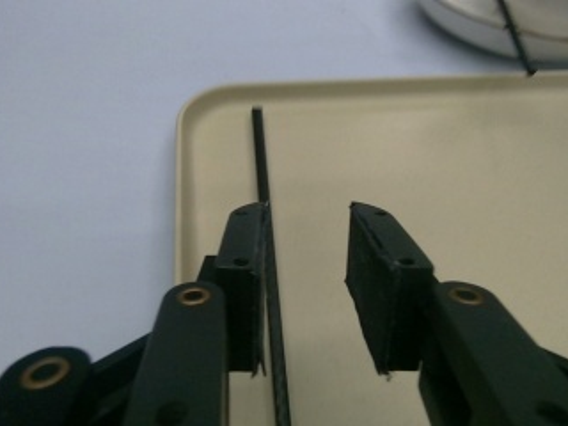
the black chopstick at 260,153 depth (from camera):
20.3 centimetres
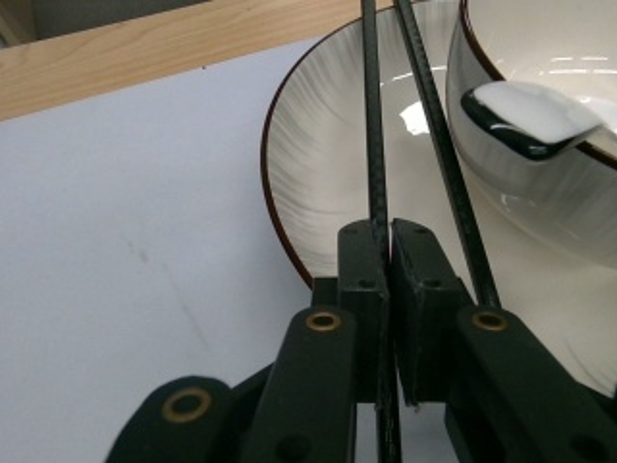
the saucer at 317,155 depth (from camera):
15.8 centimetres
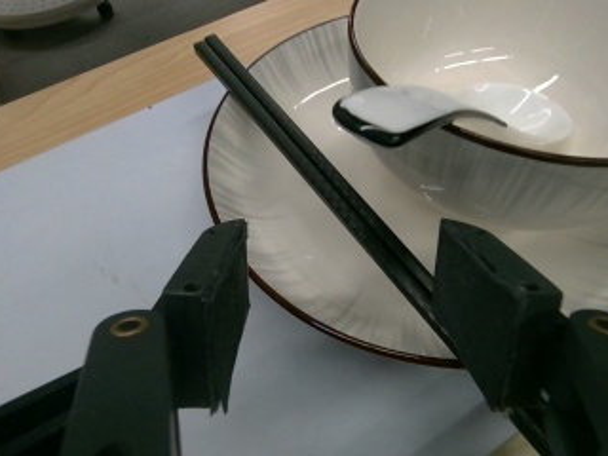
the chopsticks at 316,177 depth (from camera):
14.3 centimetres
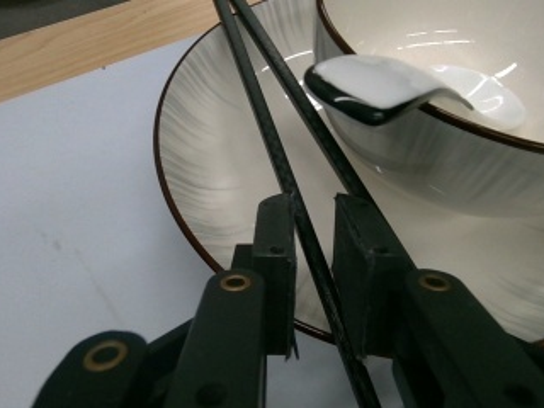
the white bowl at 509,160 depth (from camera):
8.2 centimetres
